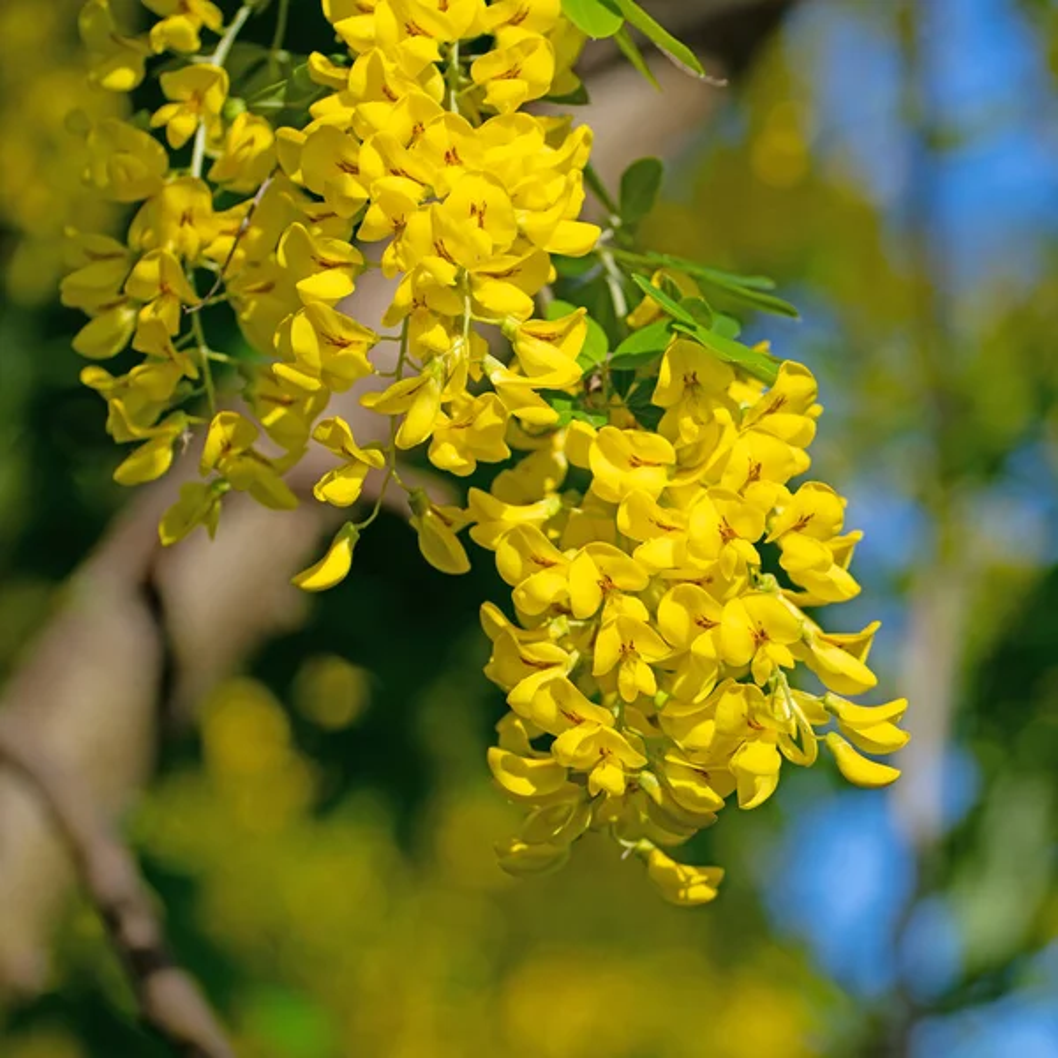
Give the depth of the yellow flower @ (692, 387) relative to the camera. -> 51.4 centimetres.
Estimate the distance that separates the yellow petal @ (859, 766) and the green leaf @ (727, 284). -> 13.5 centimetres.
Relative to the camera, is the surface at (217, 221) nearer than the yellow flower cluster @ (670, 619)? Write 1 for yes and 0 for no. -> 0
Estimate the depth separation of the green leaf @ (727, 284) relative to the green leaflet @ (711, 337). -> 8.0 centimetres.
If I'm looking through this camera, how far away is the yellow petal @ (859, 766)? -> 53.4 centimetres.
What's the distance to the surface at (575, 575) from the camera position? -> 50.5 centimetres.
